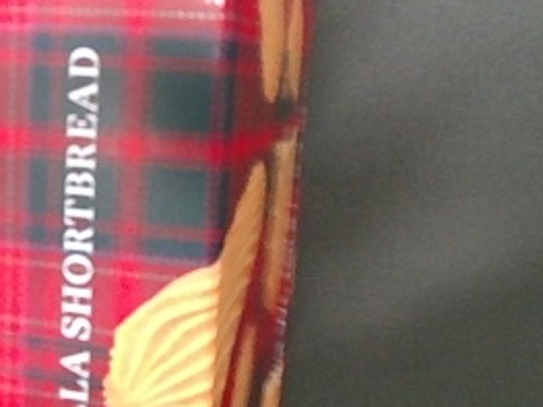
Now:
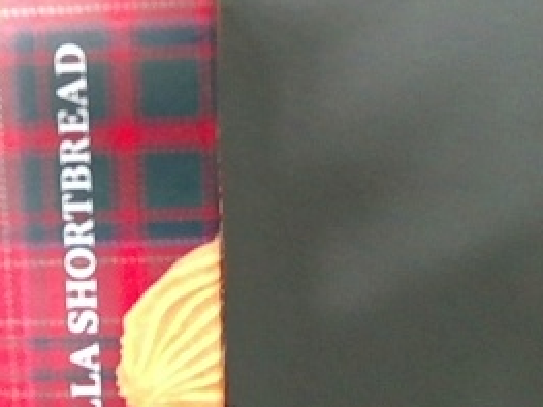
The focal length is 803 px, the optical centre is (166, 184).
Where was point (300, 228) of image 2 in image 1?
[360, 232]
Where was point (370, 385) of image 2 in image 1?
out of view
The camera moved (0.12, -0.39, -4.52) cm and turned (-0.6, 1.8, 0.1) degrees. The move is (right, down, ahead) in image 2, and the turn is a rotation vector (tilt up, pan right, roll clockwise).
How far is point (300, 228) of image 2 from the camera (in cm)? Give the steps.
Same point in image 1: (360, 232)
Lens distortion: small
Without the rotation = (360, 232) rotated by (0.6, -1.8, -0.1) degrees = (333, 223)
Disparity in x = 333 - 300 = 33 px
Pixels from centre = 333 - 166 = 167 px
Depth = (focal length * move right - pixels from centre * move ahead) / disparity = (803 * 0.12 - 167 * (-4.52)) / 33 = (96.36 - (-754.84)) / 33 = 851.2 / 33 = 25.8 cm
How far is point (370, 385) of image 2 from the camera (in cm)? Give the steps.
Same point in image 1: out of view, so can't triangulate
Depth: about 25.9 cm
